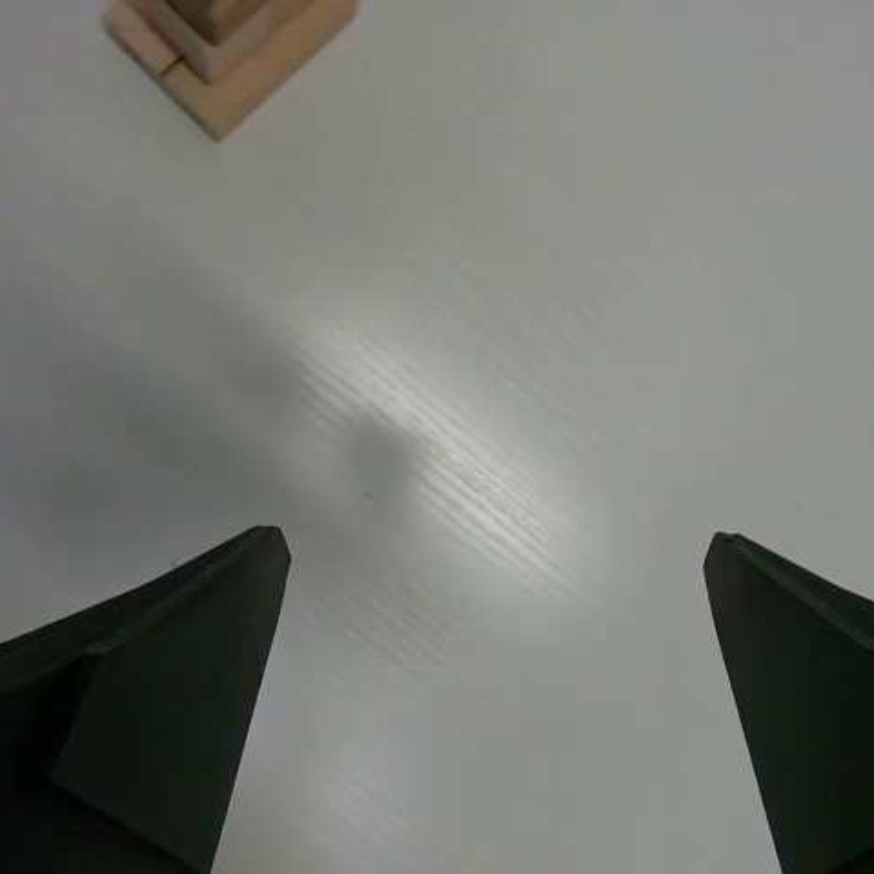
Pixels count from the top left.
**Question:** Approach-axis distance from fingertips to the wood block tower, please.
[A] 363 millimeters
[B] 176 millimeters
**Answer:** B

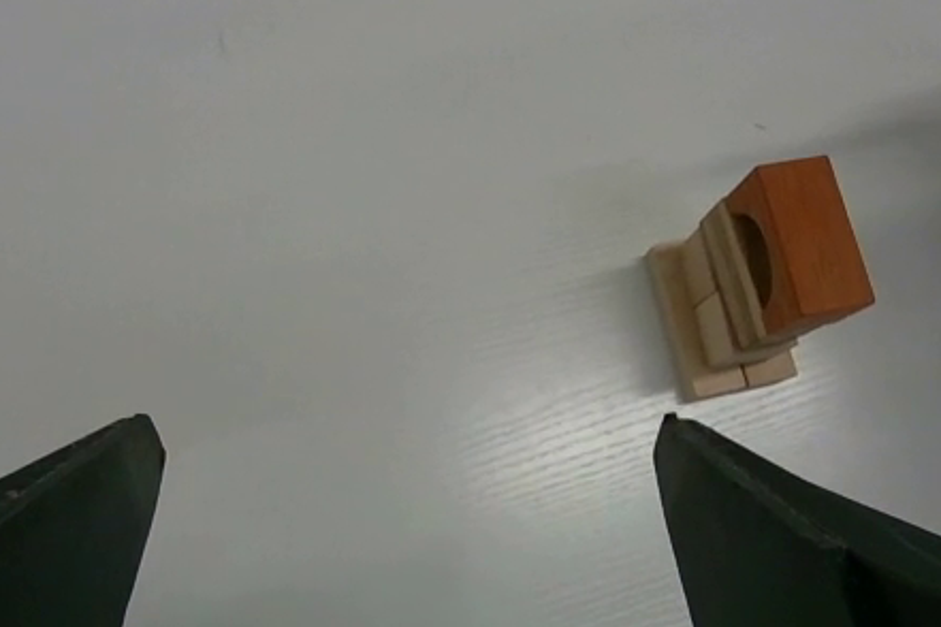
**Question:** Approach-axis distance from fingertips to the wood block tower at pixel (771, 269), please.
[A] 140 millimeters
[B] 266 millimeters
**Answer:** A

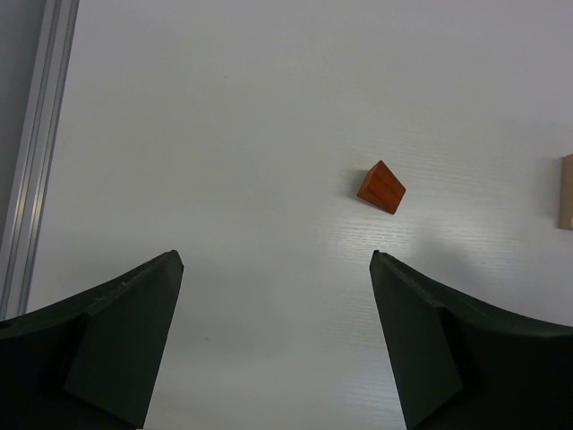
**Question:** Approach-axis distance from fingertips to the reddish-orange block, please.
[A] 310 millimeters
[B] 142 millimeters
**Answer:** B

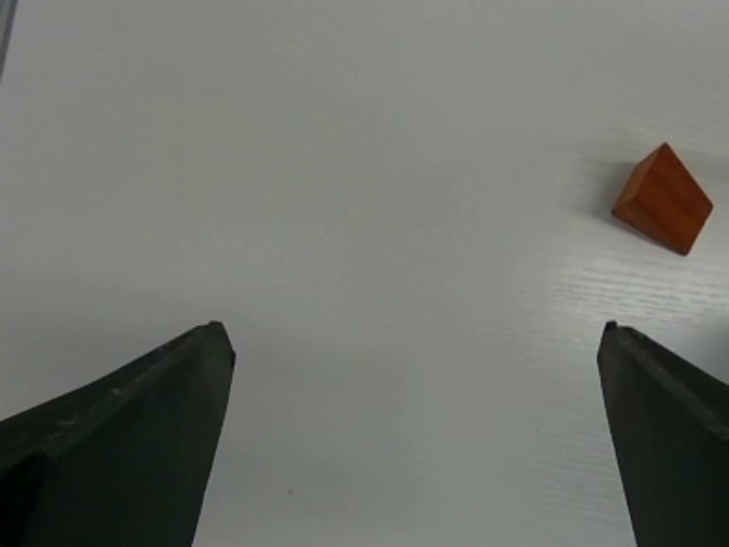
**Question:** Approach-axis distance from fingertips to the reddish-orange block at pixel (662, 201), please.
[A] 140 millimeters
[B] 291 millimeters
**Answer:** A

